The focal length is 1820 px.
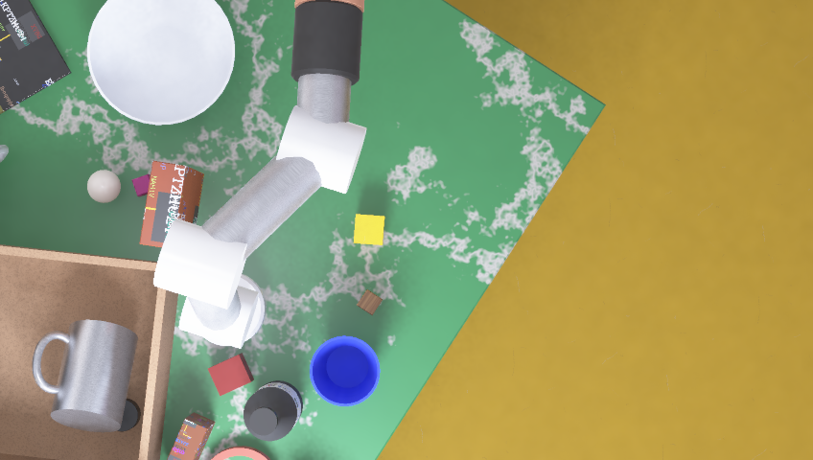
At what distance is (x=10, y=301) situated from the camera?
2.201 m

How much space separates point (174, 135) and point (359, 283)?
0.939ft

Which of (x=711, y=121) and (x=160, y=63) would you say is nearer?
(x=160, y=63)

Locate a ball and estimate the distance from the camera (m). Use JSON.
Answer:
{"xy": [104, 186], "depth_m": 2.167}

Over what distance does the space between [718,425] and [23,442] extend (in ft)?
3.730

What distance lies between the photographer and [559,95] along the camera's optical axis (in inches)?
86.98

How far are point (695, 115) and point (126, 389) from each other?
1113 millimetres

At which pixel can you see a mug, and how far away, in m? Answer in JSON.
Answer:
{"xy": [90, 375], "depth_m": 2.098}

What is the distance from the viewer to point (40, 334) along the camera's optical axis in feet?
7.219

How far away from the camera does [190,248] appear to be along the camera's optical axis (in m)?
1.716

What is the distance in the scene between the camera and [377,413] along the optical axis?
2202 mm

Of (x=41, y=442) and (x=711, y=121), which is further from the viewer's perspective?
(x=711, y=121)

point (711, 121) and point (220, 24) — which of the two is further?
point (711, 121)

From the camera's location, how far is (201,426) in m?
2.112

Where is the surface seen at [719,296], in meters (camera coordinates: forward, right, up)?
(2.829, 0.486, -0.104)

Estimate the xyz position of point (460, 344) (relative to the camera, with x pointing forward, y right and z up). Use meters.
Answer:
(2.828, 0.084, -0.178)

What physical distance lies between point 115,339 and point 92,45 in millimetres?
353

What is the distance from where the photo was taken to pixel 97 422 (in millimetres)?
2116

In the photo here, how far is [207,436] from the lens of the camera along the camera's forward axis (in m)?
2.172
